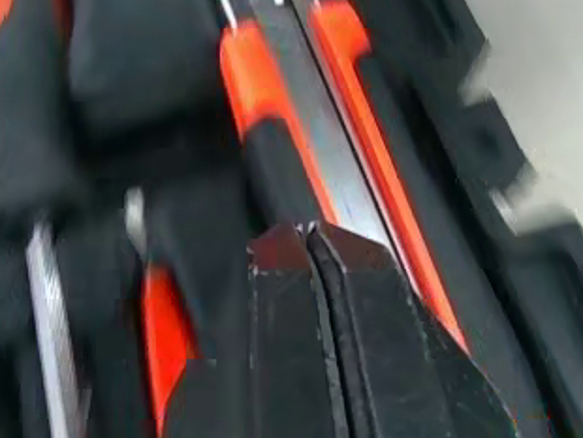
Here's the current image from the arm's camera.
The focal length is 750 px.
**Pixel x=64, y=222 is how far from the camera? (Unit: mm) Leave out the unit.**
147

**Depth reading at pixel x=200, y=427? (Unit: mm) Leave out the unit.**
61

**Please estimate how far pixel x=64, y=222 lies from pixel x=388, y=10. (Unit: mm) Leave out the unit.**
82

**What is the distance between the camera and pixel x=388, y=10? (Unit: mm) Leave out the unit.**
163

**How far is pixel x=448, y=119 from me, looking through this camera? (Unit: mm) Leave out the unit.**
149

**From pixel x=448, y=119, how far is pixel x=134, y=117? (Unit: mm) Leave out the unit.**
67

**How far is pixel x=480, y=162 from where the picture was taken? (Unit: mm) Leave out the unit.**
145

